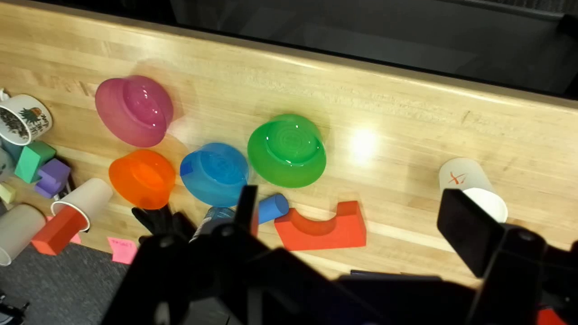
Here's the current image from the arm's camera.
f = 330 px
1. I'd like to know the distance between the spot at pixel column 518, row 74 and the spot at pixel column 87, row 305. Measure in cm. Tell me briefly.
approx 350.9 cm
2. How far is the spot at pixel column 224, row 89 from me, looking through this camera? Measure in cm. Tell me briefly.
Close to 49.7 cm.
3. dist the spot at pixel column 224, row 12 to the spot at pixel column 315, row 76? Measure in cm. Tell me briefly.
Roughly 116.3 cm.
